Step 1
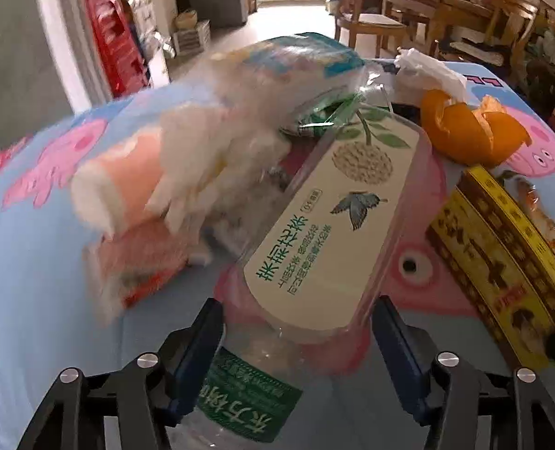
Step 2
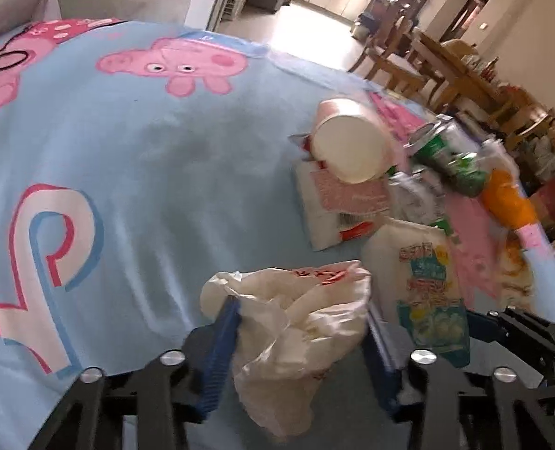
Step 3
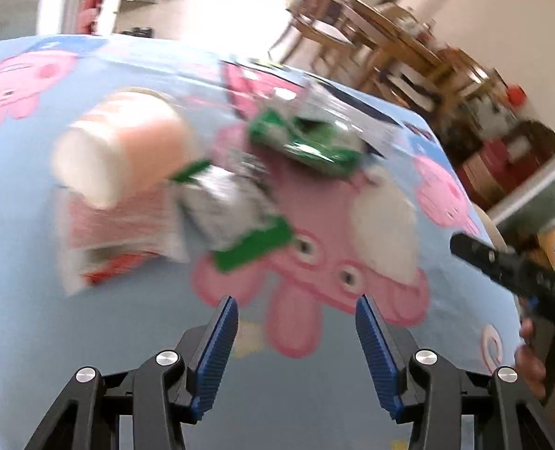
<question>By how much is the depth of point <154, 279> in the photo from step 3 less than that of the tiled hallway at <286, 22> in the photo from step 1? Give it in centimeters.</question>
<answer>296.4</answer>
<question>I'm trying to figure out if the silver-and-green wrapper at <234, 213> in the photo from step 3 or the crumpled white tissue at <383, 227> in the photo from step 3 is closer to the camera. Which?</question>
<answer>silver-and-green wrapper</answer>
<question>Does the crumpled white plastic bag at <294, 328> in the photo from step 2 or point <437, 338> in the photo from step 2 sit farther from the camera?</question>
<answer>point <437, 338> in the photo from step 2</answer>
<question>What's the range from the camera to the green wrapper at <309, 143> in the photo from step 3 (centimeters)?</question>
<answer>23.4</answer>
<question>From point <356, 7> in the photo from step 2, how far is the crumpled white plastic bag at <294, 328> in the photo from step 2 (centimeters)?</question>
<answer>587.7</answer>
